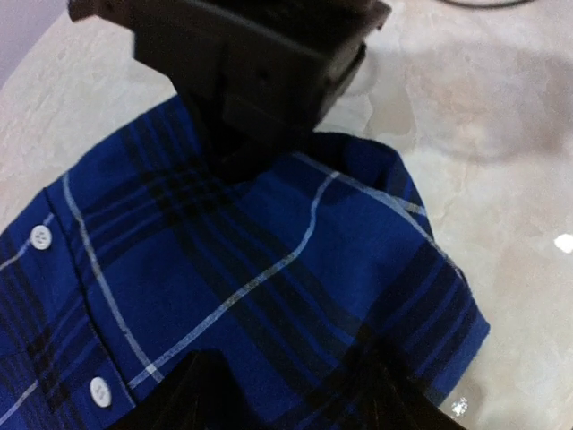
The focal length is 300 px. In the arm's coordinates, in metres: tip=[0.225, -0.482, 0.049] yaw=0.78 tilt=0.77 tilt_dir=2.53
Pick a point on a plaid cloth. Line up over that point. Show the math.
Plaid cloth: at (299, 268)
Spot straight below the gripper: (285, 367)
Error right in the picture ≈ 0.004 m
Error up in the picture ≈ 0.035 m
Picture right, in the arm's axes = (cos(yaw), sin(yaw)) = (cos(0.78), sin(0.78)) = (0.711, 0.703)
Picture up, in the arm's axes = (-sin(yaw), cos(yaw)) = (-0.703, 0.711)
Move = error right × picture right + error up × picture up = 0.004 × (0.711, 0.703) + 0.035 × (-0.703, 0.711) = (-0.022, 0.028) m
Goal = tip + move = (0.225, -0.482) + (-0.022, 0.028) = (0.203, -0.454) m
Distance to move = √((-0.022)² + 0.028²) = 0.036 m
Already lined up (within 0.02 m)? 0.036 ≥ 0.02, so no
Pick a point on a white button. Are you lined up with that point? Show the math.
White button: at (100, 391)
Spot straight below the gripper: (285, 367)
Error right in the picture ≈ -0.074 m
Error up in the picture ≈ -0.019 m
Picture right, in the arm's axes = (cos(yaw), sin(yaw)) = (cos(0.78), sin(0.78)) = (0.711, 0.703)
Picture up, in the arm's axes = (-sin(yaw), cos(yaw)) = (-0.703, 0.711)
Move = error right × picture right + error up × picture up = -0.074 × (0.711, 0.703) + (-0.019) × (-0.703, 0.711) = (-0.039, -0.066) m
Goal = tip + move = (0.225, -0.482) + (-0.039, -0.066) = (0.186, -0.548) m
Distance to move = √((-0.039)² + (-0.066)²) = 0.077 m
Lined up (within 0.02 m)? 0.077 ≥ 0.02, so no
